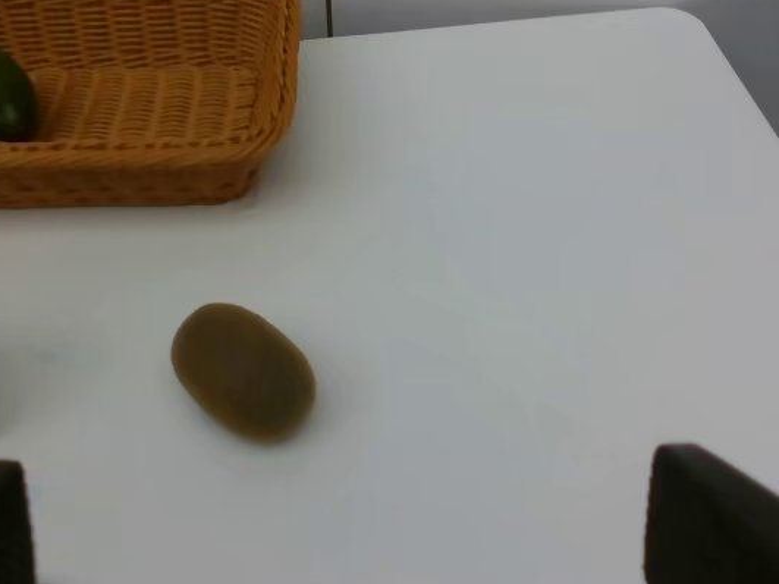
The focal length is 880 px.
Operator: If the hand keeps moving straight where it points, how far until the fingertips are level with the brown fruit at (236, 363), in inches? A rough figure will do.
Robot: Approx. 11 in.
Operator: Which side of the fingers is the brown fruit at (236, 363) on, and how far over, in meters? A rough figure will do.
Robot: Left: 0.04 m.
